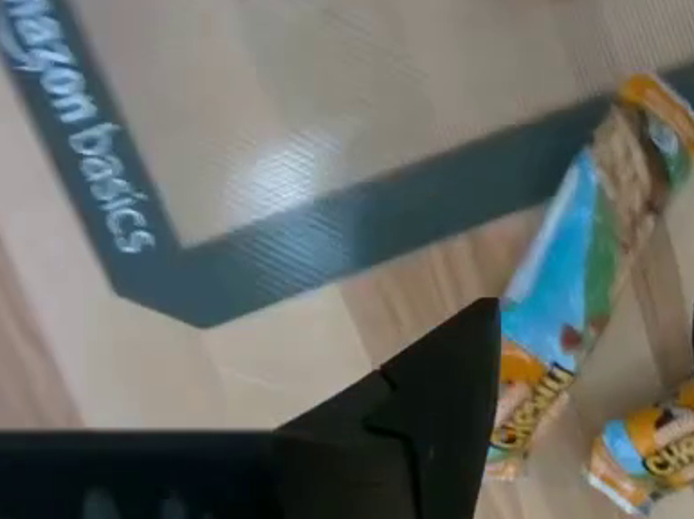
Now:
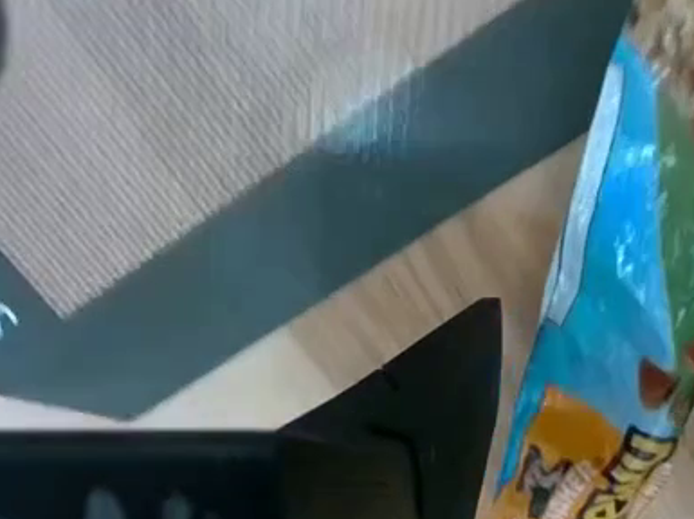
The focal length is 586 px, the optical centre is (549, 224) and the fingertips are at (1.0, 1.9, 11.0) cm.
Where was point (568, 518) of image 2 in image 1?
[505, 416]
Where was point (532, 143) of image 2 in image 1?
[518, 197]
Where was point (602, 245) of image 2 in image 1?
[553, 260]
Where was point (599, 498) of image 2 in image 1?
[526, 404]
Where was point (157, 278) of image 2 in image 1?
[259, 235]
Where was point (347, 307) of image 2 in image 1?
[379, 276]
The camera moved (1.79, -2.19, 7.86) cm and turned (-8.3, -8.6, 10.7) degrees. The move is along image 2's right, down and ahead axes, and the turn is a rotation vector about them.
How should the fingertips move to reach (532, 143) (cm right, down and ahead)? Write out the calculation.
Same point in image 1: (518, 197)
Lens distortion: small
Corrected for the turn = (518, 197) rotated by (8.3, 8.6, -10.7) degrees = (593, 109)
Parallax in x = 593 − 532 = 61 px
Pixels from centre = 593 − 549 = 44 px
Depth = (focal length × move right − pixels from centre × move ahead) / parallax = (586 × 1.79 − 44 × 7.86) / 61 = (1048.94 − 345.84) / 61 = 703.1 / 61 = 11.5 cm
Right of the camera = (x − centre x) × depth / focal length = (532 − 549) × 11.5 / 586 = -0.3 cm
Down from the camera = (y − centre y) × depth / focal length = (143 − 224) × 11.5 / 586 = -1.6 cm
From the fingertips = (right, down, depth) − fingertips = (-0.3, -1.6, 11.5) − (1.0, 1.9, 11.0) = (-1.3, -3.5, 0.5) cm
Between the fingers? no
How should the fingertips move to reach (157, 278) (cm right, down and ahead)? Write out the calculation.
Same point in image 1: (259, 235)
Lens distortion: small
Corrected for the turn = (259, 235) rotated by (8.3, 8.6, -10.7) degrees = (360, 195)
Parallax in x = 360 − 157 = 203 px
Pixels from centre = 360 − 549 = -189 px
Depth = (focal length × move right − pixels from centre × move ahead) / parallax = (586 × 1.79 − (-189) × 7.86) / 203 = (1048.94 − (-1485.54)) / 203 = 2534.48 / 203 = 12.5 cm
Right of the camera = (x − centre x) × depth / focal length = (157 − 549) × 12.5 / 586 = -8.4 cm
Down from the camera = (y − centre y) × depth / focal length = (278 − 224) × 12.5 / 586 = 1.2 cm
From the fingertips = (right, down, depth) − fingertips = (-8.4, 1.2, 12.5) − (1.0, 1.9, 11.0) = (-9.4, -0.7, 1.5) cm
Between the fingers? no
